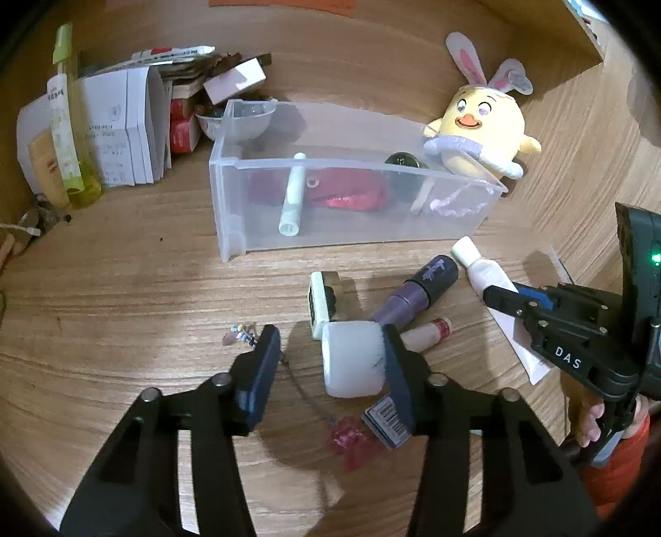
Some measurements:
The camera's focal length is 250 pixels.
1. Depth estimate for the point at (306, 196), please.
155 mm.
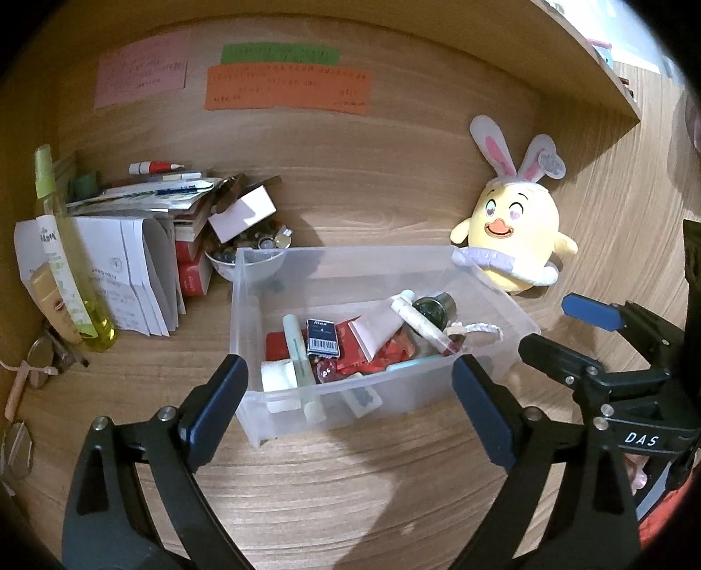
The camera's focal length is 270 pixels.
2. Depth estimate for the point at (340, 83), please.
273 mm.
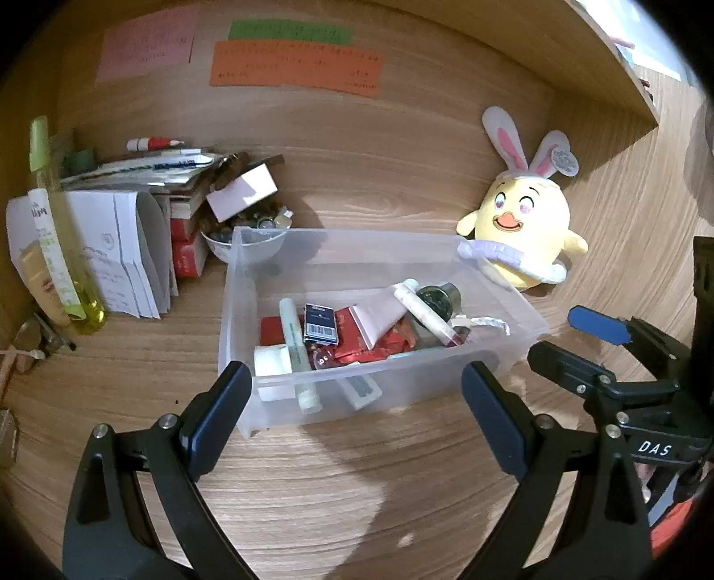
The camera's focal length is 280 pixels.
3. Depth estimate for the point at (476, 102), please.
310 mm.
